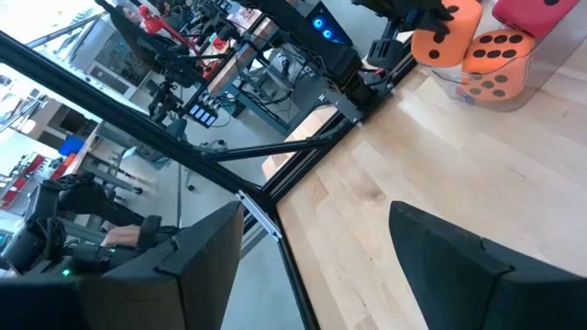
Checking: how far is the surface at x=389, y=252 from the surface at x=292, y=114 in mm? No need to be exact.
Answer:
1855 millimeters
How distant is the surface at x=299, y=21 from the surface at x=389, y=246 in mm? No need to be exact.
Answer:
433 millimeters
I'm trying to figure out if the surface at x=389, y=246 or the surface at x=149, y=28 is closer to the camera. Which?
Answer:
the surface at x=389, y=246
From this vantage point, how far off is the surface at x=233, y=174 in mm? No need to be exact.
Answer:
710 millimeters
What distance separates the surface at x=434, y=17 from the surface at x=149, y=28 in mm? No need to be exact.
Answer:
1697 millimeters
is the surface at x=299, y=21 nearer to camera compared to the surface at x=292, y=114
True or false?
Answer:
true
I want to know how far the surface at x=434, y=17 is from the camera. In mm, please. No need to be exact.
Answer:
433 millimeters
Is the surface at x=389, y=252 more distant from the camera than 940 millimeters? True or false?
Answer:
false
